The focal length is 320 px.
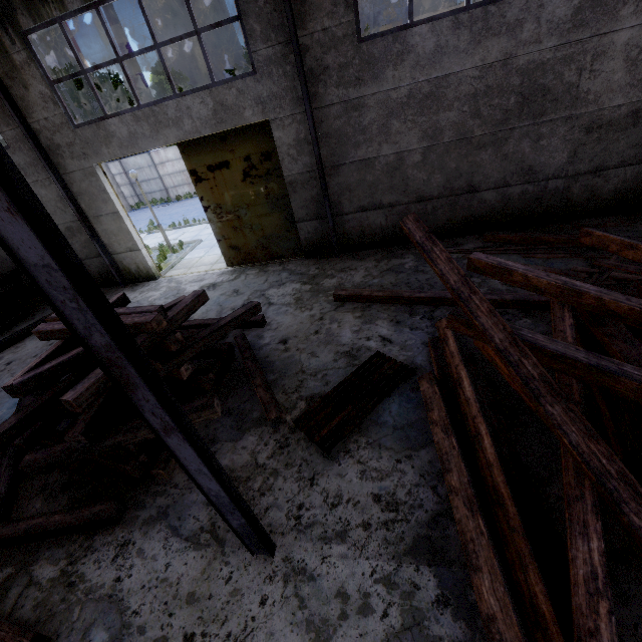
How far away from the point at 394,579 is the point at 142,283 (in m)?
11.8

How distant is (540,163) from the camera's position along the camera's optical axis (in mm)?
7832

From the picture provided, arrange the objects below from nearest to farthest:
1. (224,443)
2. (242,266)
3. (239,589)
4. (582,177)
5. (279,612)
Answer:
(279,612)
(239,589)
(224,443)
(582,177)
(242,266)

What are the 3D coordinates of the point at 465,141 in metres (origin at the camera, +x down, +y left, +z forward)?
(-4.35, -3.52, 7.80)

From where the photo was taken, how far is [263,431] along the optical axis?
16.4ft

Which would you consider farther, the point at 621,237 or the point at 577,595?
the point at 621,237

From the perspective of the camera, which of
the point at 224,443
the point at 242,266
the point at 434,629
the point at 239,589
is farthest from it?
the point at 242,266

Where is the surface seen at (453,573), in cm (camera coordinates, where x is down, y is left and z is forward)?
(244, -129, 310)

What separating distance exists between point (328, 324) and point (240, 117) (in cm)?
585

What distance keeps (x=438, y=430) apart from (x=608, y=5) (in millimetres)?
8780

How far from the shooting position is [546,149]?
7660 mm

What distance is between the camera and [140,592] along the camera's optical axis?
355cm

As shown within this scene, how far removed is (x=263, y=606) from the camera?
3213 mm

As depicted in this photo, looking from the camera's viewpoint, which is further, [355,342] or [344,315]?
[344,315]

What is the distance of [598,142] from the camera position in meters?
7.43

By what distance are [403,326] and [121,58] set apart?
9393 mm

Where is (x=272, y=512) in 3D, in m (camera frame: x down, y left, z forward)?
(2.36, 0.60, 3.96)

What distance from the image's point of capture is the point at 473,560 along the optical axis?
2.63 meters

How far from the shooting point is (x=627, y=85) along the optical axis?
6797mm

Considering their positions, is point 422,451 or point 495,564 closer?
point 495,564

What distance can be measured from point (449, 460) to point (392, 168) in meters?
7.39

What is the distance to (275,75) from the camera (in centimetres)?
759

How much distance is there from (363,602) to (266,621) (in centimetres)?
96
